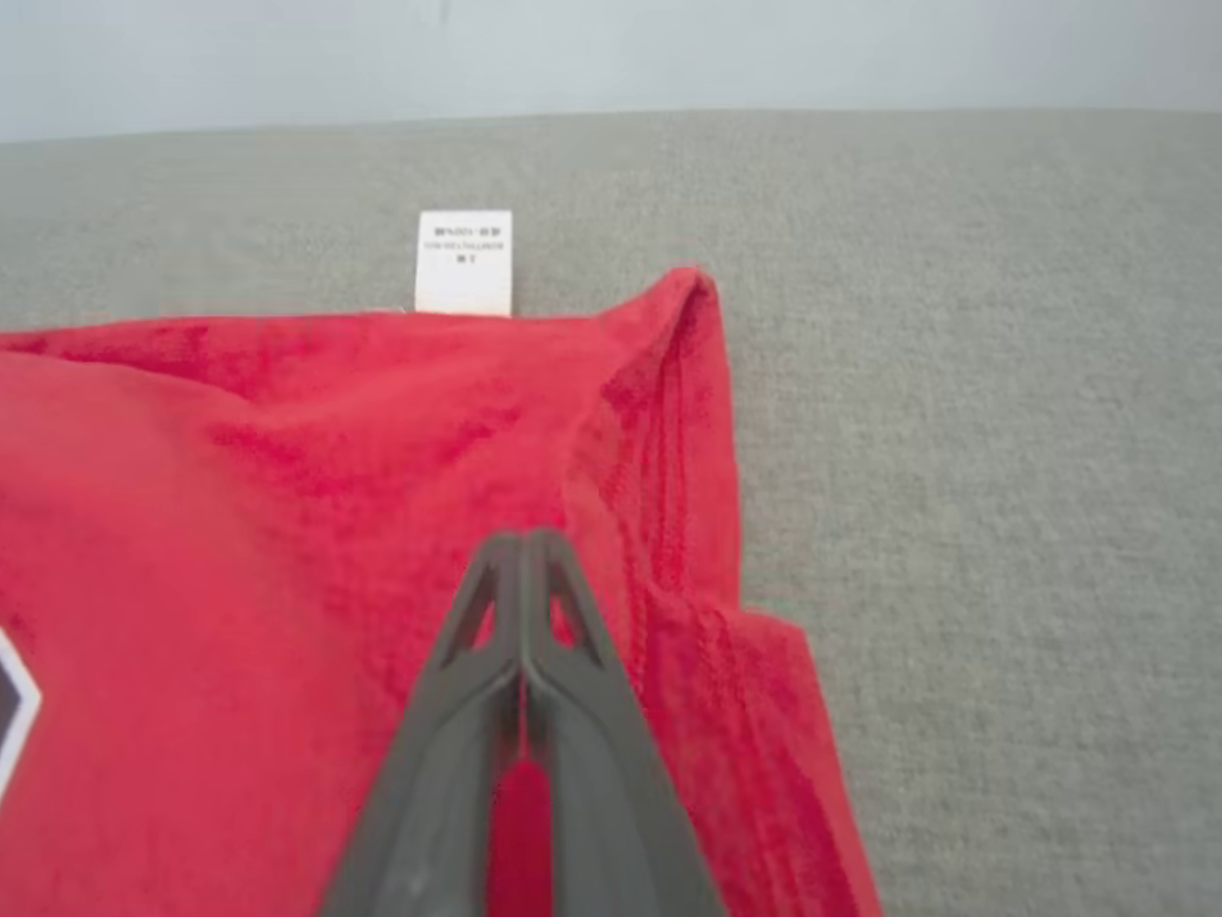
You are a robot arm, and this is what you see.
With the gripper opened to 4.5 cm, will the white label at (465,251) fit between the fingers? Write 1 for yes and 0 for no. 1
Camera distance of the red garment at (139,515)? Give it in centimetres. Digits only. 14.8
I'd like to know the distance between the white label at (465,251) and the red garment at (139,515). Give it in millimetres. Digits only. 112
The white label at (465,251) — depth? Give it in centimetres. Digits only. 20.9
